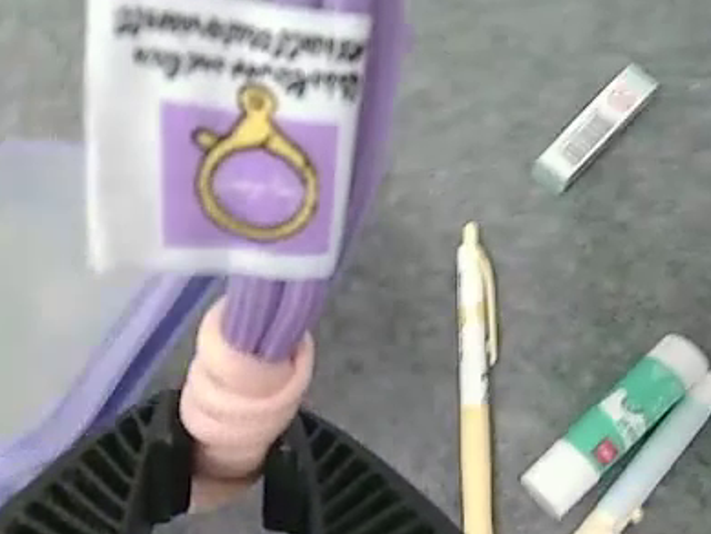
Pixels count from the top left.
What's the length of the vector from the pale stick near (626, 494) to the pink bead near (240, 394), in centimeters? Close to 25.1 cm.
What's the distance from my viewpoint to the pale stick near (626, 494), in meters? 0.314 m from the camera.
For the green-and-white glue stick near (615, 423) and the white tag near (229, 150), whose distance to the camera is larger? Farther: the green-and-white glue stick
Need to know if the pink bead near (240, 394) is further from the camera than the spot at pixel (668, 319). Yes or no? No.
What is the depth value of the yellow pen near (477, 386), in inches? I'd estimate 13.1 in.
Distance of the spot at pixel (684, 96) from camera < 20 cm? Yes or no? No.
